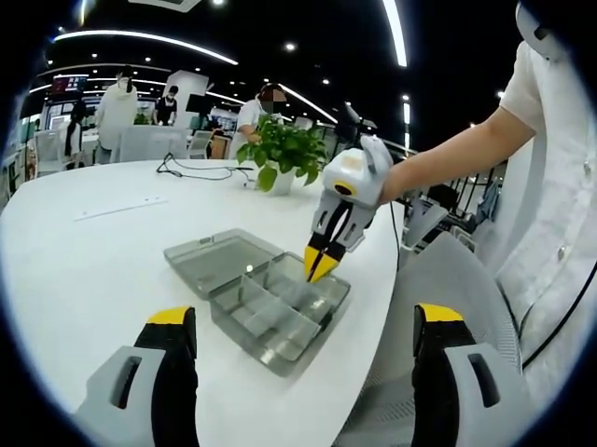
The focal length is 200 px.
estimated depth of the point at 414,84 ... 2.633 m
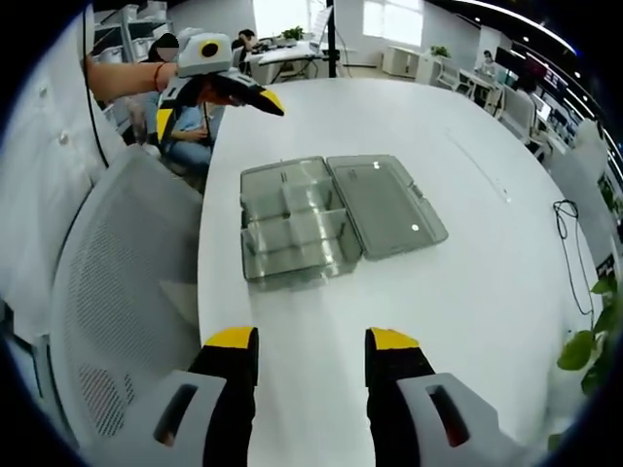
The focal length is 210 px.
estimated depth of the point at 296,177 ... 0.285 m
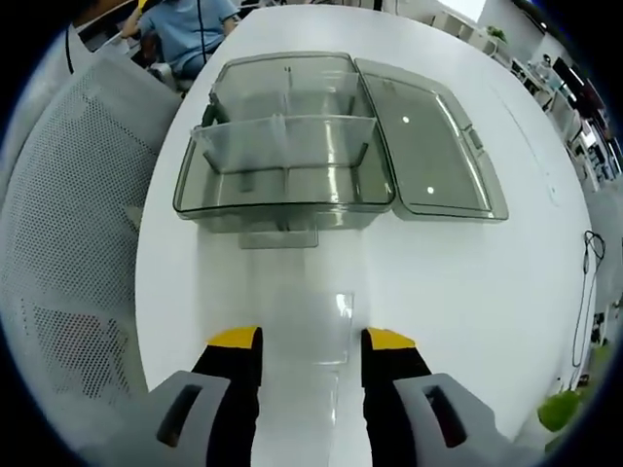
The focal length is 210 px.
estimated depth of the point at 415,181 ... 0.118 m
